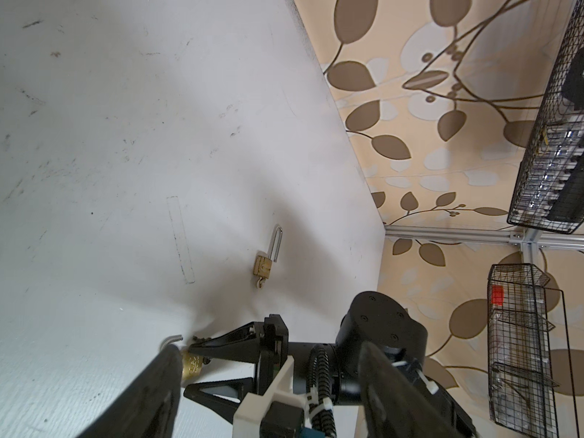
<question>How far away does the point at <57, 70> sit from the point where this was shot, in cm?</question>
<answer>The camera is 16.1 centimetres from the point at <57, 70>.</answer>
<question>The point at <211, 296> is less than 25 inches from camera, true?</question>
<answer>Yes</answer>
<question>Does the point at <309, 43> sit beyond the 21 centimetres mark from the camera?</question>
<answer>Yes</answer>
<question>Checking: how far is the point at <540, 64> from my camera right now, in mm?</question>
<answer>The camera is 442 millimetres from the point at <540, 64>.</answer>
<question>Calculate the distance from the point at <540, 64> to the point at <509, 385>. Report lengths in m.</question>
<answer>0.665 metres or so.</answer>
